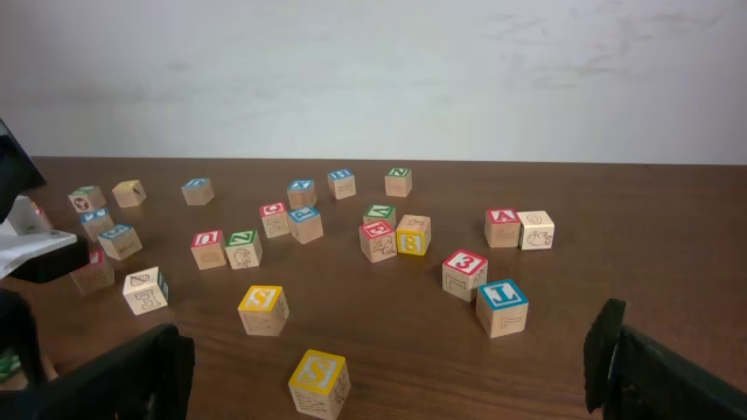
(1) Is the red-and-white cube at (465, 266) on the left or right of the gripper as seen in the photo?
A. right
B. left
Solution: A
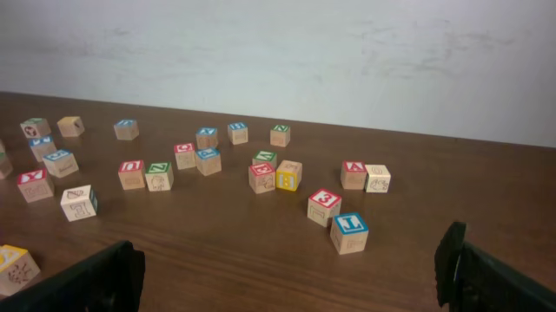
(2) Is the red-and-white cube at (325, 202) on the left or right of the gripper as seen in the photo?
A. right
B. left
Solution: A
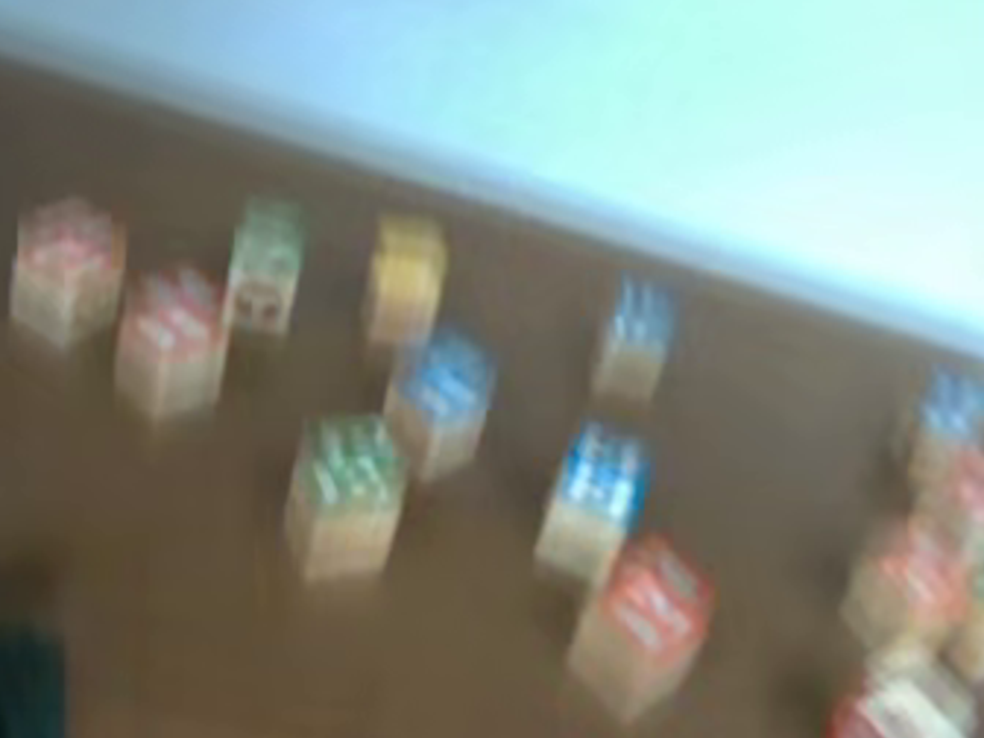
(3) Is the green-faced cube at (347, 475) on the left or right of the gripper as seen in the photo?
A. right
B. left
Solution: B
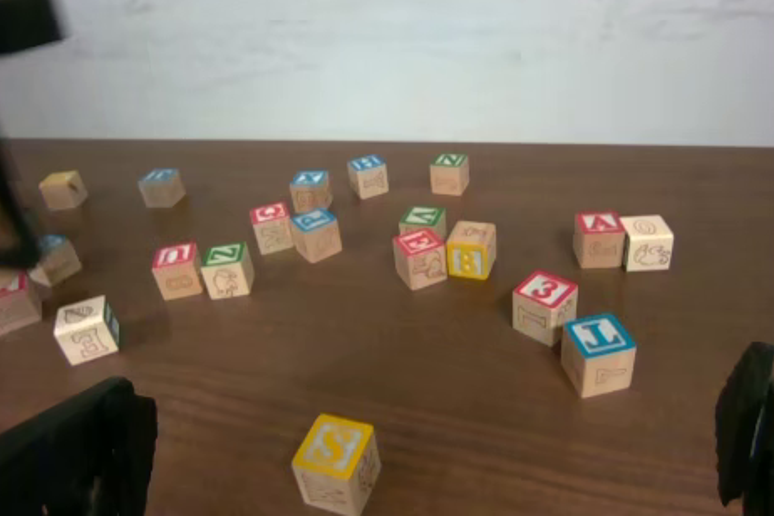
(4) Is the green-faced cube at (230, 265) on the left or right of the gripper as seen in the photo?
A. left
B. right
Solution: A
